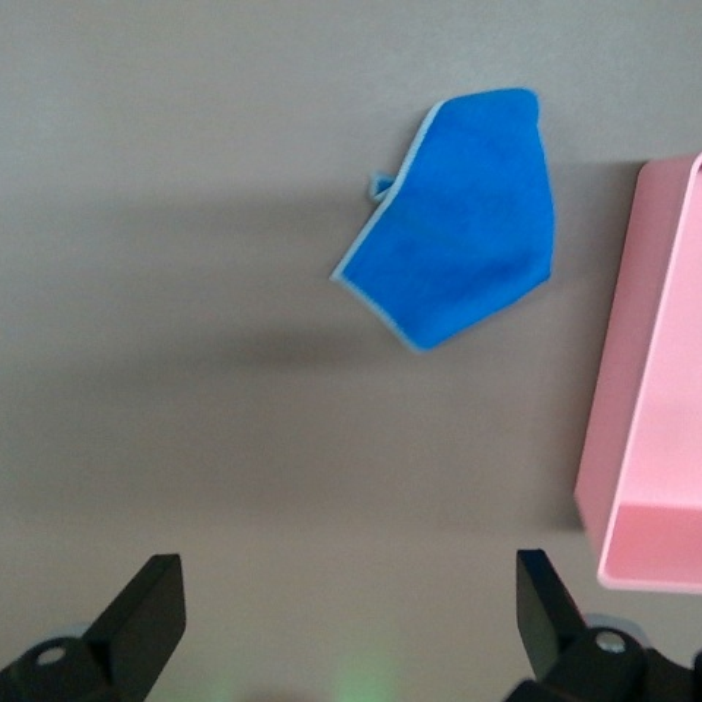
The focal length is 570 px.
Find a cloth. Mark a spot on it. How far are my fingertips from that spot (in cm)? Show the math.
Where the fingertips would meet: at (352, 559), depth ~ 16.4 cm
Cloth: at (465, 242), depth ~ 43.1 cm
Forward = object depth - fingertip depth = 43.1 - 16.4 = 26.7 cm
Right of the fingertips ~ 6.9 cm
Down from the fingertips ~ -14.4 cm
Distance = sqrt(forward**2 + right**2 + down**2) = sqrt(26.7**2 + 6.9**2 + (-14.4)**2) = 31.1 cm
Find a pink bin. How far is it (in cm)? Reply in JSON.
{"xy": [620, 440], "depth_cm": 41.1}
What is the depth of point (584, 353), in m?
0.477
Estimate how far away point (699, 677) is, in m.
0.096
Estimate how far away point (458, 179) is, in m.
0.415
